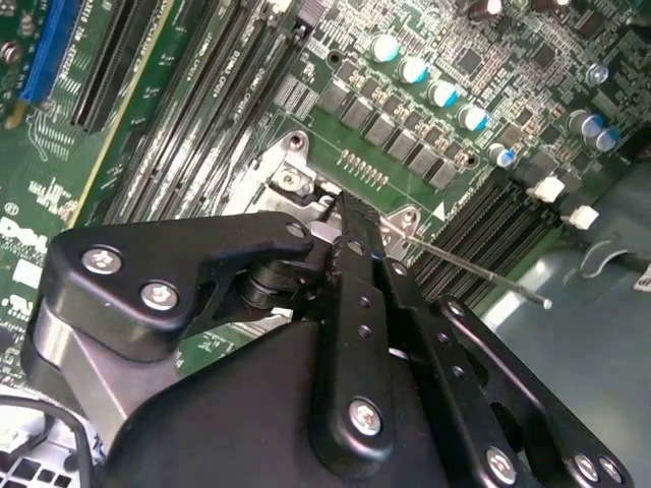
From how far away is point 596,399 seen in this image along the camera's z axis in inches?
5.36

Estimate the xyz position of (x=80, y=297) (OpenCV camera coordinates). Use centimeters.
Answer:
(-3.9, 0.9, 6.5)

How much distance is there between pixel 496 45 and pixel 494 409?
4.78 inches

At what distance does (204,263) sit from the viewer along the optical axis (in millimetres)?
85

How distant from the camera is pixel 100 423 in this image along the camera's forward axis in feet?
0.210

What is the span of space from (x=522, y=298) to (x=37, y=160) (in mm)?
215

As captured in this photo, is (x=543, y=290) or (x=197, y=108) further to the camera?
(x=543, y=290)

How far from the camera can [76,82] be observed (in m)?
0.145

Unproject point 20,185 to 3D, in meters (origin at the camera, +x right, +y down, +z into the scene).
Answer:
(-0.122, -0.022, 0.161)

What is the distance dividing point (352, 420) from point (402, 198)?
119 mm

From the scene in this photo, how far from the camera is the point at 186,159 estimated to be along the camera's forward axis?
156mm

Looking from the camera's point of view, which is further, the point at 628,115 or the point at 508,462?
the point at 628,115

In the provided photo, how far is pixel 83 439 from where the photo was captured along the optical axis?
20.1 cm

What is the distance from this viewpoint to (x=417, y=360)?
91 millimetres

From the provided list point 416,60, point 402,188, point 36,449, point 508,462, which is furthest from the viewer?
point 36,449

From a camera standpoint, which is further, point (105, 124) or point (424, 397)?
point (105, 124)

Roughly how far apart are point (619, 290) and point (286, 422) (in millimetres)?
144

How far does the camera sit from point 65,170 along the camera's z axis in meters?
0.159

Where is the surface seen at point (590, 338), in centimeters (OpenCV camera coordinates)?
(10.0, 3.6, 14.9)

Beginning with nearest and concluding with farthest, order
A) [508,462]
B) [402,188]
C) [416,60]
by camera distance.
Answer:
[508,462], [416,60], [402,188]

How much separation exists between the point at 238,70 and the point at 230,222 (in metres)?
0.069

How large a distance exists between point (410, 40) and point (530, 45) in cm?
4.4

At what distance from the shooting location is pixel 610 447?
0.412ft
